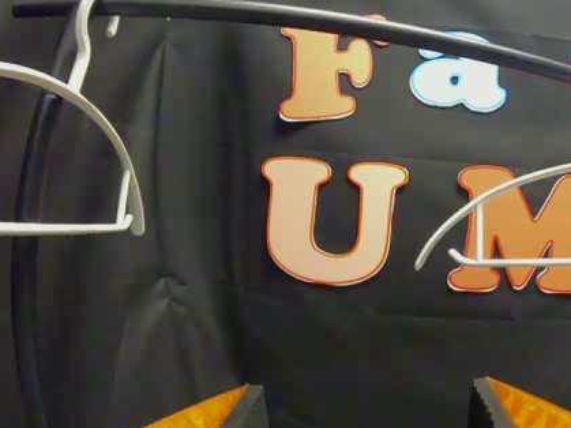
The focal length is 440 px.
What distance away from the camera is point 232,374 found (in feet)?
3.25

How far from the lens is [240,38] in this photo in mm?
1033

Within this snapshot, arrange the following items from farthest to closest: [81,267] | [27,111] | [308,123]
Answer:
[308,123] → [81,267] → [27,111]

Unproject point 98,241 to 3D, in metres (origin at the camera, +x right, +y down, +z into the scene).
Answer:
(-0.378, 0.066, 0.822)

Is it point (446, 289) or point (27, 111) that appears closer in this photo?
point (27, 111)

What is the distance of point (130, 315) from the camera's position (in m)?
0.90

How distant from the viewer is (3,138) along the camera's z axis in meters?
0.54

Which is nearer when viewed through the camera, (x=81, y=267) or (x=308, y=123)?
(x=81, y=267)

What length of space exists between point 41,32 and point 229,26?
0.58 m

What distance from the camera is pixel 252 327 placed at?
0.97 m

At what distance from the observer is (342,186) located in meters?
0.95

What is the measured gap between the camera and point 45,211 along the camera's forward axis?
663mm

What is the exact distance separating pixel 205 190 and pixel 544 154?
798mm

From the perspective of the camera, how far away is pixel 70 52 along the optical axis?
0.842 ft

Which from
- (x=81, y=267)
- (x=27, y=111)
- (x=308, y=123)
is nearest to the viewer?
(x=27, y=111)

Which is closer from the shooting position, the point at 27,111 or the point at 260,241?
the point at 27,111

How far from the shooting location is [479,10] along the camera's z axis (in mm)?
939

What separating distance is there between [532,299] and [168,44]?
45.54 inches

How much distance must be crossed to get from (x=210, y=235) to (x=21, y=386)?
78.1 centimetres

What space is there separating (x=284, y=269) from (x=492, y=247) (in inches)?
18.08

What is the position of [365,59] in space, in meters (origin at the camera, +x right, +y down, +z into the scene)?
(0.182, -0.419, 0.965)

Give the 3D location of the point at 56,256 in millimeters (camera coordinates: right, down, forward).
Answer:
(-405, 88, 689)

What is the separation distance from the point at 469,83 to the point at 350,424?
955 millimetres
